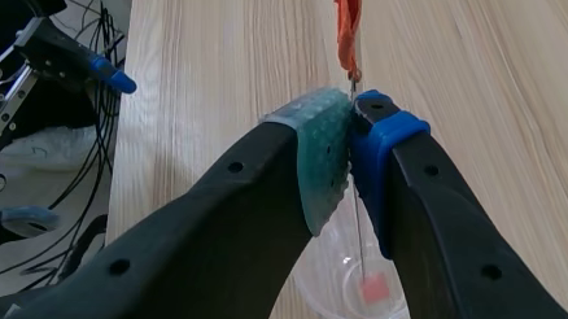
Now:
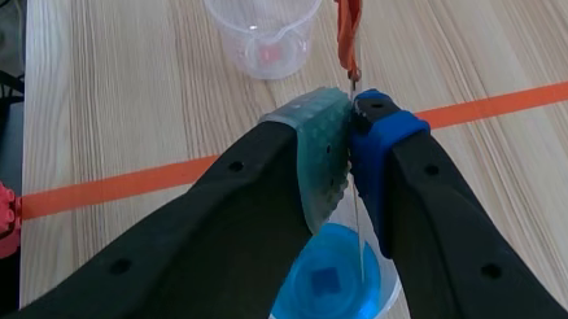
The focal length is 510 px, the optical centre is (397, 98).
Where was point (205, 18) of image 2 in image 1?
hidden
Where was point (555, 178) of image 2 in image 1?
out of view
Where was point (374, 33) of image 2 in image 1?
hidden
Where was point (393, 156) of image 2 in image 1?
on the gripper
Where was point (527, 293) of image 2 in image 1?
on the gripper
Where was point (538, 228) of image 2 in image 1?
out of view
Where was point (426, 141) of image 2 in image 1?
on the gripper
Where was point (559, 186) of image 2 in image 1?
out of view
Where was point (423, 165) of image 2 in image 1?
on the gripper
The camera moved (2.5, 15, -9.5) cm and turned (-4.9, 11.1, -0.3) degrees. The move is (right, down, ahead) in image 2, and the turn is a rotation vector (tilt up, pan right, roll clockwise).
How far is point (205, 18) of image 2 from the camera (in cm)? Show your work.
Same point in image 1: hidden, so can't triangulate
Estimated depth ≈ 50.2 cm
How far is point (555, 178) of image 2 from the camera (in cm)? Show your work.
Same point in image 1: out of view, so can't triangulate
Estimated depth ≈ 46.2 cm
